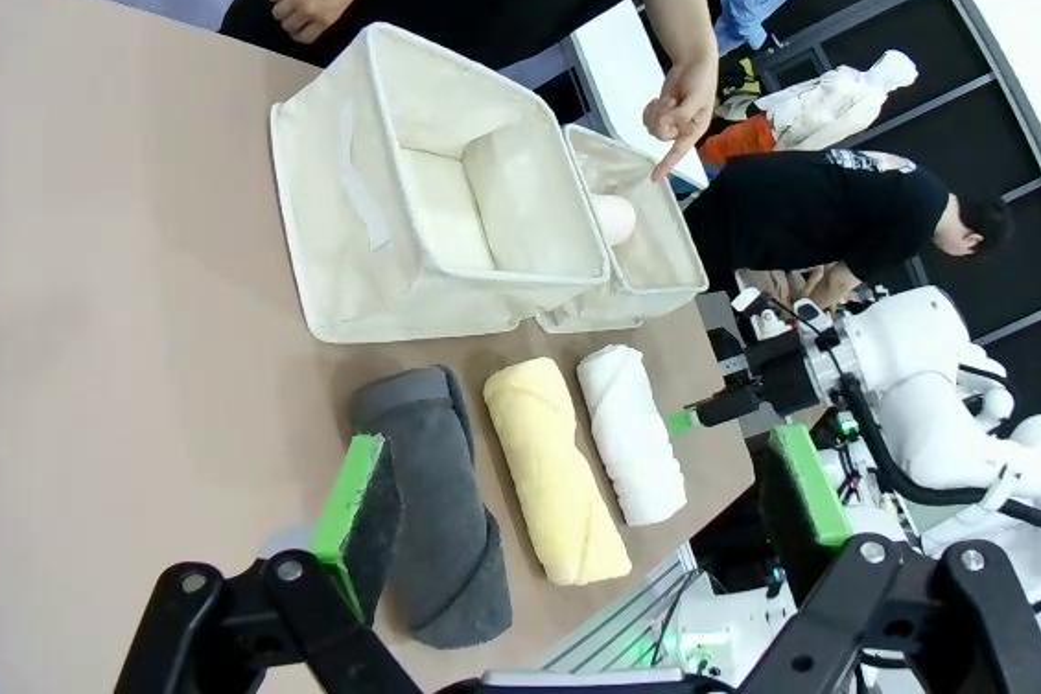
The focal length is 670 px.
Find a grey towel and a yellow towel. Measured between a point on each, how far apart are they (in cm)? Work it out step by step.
Grey towel: at (448, 578), depth ~ 41.8 cm
Yellow towel: at (579, 545), depth ~ 56.3 cm
Difference across the image ~ 9.8 cm
Depth difference = 56.3 - 41.8 = 14.5 cm
Straight-line distance = sqrt(difference across the image**2 + depth difference**2) = sqrt(9.8**2 + 14.5**2) = 17.5 cm
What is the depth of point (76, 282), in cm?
33.0
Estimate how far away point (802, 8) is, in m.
5.016
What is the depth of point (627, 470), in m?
0.732
